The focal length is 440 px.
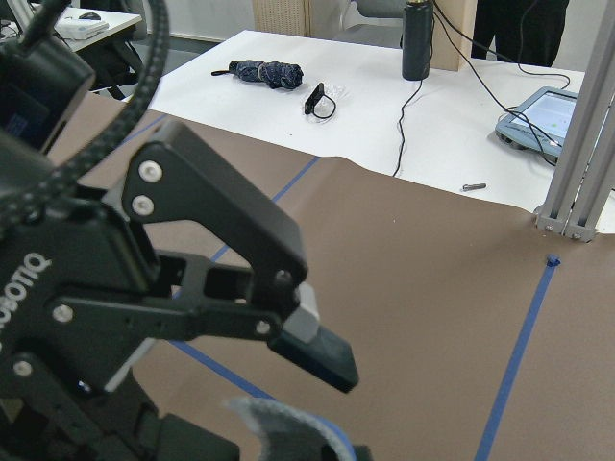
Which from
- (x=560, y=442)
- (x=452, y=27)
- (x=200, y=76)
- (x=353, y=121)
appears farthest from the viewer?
(x=200, y=76)

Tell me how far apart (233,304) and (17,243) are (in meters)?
0.071

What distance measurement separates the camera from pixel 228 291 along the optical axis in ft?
0.573

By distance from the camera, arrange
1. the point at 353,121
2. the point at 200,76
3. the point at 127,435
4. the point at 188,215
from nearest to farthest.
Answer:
1. the point at 188,215
2. the point at 127,435
3. the point at 353,121
4. the point at 200,76

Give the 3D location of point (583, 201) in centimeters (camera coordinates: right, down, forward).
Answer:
(33.0, -3.3, 53.3)

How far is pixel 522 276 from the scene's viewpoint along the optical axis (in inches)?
21.46

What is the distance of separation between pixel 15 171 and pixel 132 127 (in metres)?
0.037

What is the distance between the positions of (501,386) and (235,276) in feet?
1.254

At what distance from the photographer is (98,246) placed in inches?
5.56

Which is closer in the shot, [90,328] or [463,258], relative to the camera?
[90,328]

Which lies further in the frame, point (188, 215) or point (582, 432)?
point (582, 432)

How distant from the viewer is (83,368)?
0.160m

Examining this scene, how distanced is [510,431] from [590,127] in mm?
325

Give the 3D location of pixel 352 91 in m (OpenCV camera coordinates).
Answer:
(0.114, -0.361, 1.168)

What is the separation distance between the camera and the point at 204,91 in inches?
50.24

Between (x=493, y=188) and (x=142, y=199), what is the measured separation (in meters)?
0.796

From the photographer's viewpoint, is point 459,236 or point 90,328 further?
point 459,236

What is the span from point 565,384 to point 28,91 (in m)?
0.500

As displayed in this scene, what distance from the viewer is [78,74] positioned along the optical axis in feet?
0.588

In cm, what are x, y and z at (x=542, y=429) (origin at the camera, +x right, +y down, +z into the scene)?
(21.9, 18.8, 41.4)

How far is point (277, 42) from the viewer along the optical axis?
1.479 meters

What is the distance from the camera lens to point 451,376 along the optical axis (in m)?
0.463

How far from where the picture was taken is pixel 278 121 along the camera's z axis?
110.3cm
